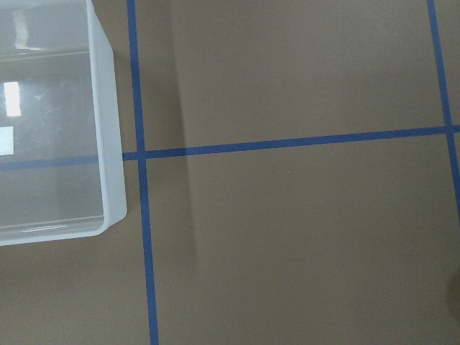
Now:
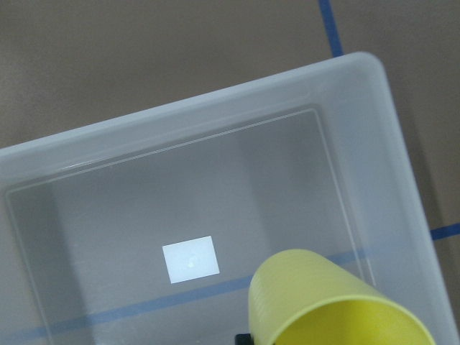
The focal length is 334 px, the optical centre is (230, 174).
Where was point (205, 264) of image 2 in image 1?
[5, 146]
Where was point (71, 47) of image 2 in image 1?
out of view
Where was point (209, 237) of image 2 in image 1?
[11, 127]
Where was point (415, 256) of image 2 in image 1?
[101, 124]
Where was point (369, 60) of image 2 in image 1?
out of view
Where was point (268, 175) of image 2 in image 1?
[63, 91]
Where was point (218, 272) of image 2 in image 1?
[12, 153]
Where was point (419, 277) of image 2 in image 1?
[104, 140]
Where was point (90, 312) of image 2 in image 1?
out of view
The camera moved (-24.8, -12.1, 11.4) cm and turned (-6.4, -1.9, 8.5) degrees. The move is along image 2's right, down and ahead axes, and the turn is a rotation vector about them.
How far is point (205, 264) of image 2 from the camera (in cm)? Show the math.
In image 1: (5, 146)
Lens distortion: small
Corrected for the turn = (5, 146) rotated by (6.4, 1.9, -8.5) degrees = (14, 142)
Shift in x = 14 - 205 = -191 px
Pixels from centre = 14 - 230 = -216 px
Depth = (focal length × move right - pixels from centre × move ahead) / shift = (334 × (-24.8) - (-216) × 11.4) / (-191) = (-8283.2 - (-2462.4)) / (-191) = -5820.8 / (-191) = 30.5 cm
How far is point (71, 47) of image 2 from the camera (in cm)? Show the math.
In image 1: out of view, so can't triangulate
Estimated depth ≈ 30.0 cm
